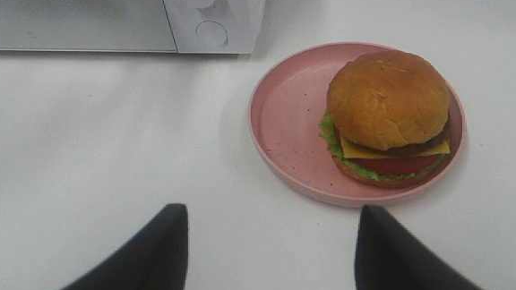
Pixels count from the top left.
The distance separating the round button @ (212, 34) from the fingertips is 41.1 cm.
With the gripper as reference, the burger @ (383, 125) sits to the right.
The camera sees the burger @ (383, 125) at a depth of 35.9 cm.
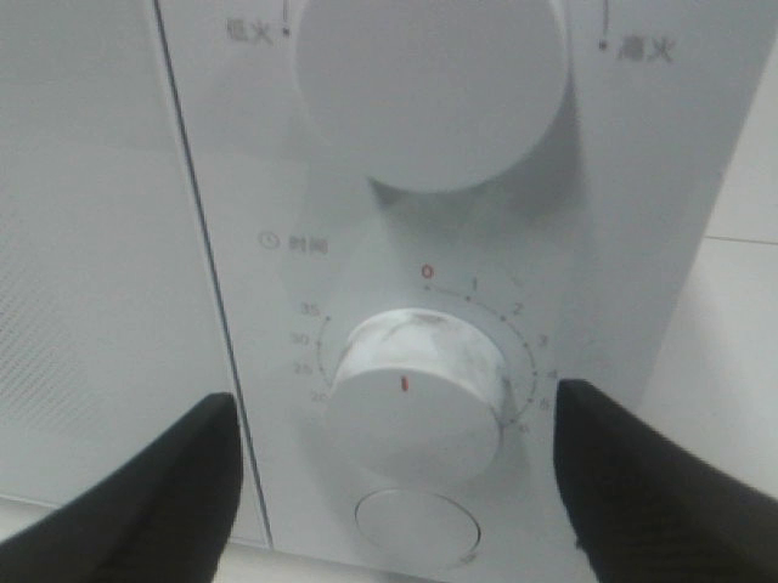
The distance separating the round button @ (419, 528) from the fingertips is 6.0 cm.
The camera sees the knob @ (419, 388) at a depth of 11.2 cm.
